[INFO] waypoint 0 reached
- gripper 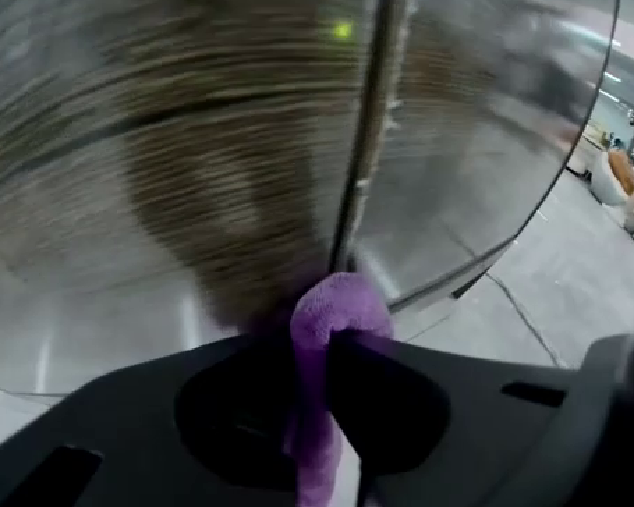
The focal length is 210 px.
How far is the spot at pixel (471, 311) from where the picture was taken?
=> about 42.3 cm
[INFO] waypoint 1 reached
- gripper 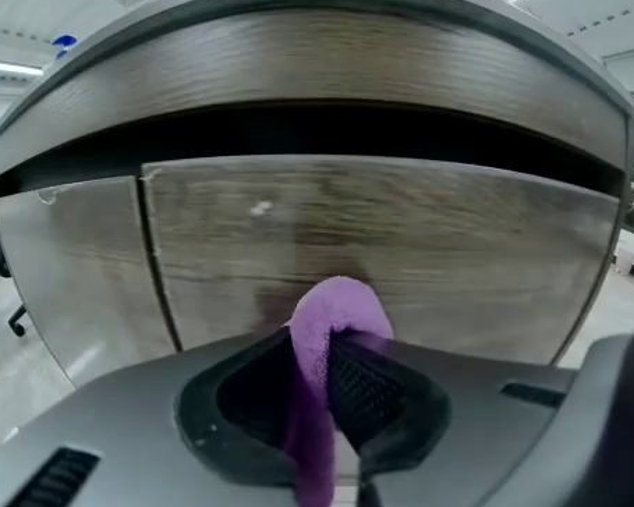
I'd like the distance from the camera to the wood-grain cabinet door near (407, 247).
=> about 10.3 cm
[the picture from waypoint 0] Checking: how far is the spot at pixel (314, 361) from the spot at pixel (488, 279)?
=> about 59.5 cm
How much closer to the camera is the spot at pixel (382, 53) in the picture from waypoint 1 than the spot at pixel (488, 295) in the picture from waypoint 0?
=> 38.6 cm
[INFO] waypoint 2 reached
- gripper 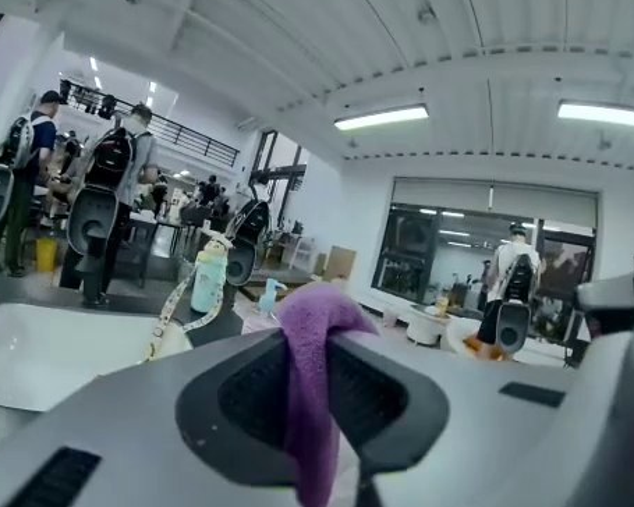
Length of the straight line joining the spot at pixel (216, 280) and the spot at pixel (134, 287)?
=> about 216.5 cm
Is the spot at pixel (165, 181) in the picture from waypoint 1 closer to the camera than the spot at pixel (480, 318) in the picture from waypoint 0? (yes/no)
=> yes
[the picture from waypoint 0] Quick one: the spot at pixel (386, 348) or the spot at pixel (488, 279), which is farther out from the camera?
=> the spot at pixel (488, 279)
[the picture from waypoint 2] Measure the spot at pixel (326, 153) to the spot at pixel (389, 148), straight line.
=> about 121.7 cm
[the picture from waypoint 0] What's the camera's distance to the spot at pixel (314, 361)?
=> about 8.8 cm
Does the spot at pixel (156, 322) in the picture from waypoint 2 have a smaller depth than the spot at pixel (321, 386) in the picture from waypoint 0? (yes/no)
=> no
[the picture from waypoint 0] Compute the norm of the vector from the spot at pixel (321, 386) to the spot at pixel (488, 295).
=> about 55.5 cm
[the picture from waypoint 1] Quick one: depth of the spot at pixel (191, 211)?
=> about 9.8 cm
